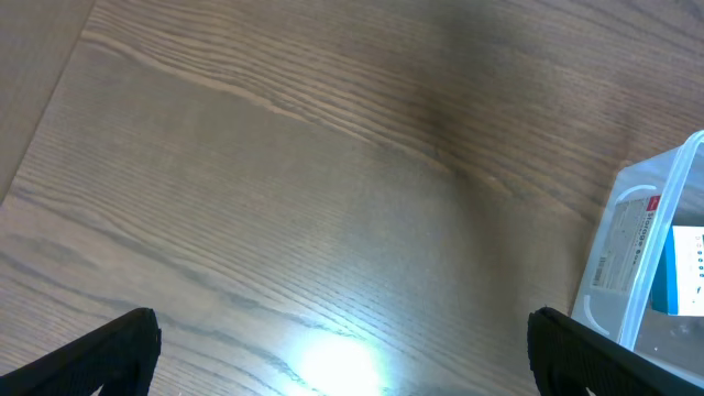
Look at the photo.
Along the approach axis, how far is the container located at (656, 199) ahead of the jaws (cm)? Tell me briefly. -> I'd say 18.3 cm.
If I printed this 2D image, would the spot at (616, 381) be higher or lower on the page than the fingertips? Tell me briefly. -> The spot at (616, 381) is lower in the 2D image.
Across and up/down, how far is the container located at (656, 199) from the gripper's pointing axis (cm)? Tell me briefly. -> Go 24.2 cm to the right and 5.3 cm down.
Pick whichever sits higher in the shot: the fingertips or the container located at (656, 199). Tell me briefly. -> In the shot, the container located at (656, 199) appears higher than the fingertips.
